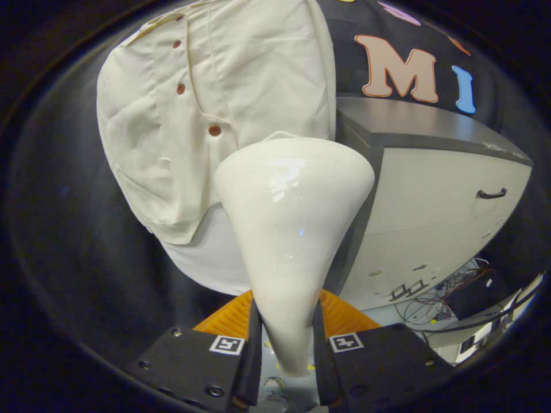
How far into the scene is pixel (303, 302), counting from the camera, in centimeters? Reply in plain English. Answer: Seen from the camera, pixel (303, 302) lies at a depth of 9.6 cm.
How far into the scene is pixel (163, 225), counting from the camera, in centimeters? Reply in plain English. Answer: Seen from the camera, pixel (163, 225) lies at a depth of 27.6 cm.
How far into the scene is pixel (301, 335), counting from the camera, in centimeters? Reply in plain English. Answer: Seen from the camera, pixel (301, 335) lies at a depth of 9.2 cm.
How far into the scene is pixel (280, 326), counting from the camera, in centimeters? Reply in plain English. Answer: Seen from the camera, pixel (280, 326) lies at a depth of 9.4 cm.
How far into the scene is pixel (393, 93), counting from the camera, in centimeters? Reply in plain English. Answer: Seen from the camera, pixel (393, 93) lies at a depth of 35.1 cm.
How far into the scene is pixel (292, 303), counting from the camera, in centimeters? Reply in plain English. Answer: Seen from the camera, pixel (292, 303) lies at a depth of 9.5 cm.
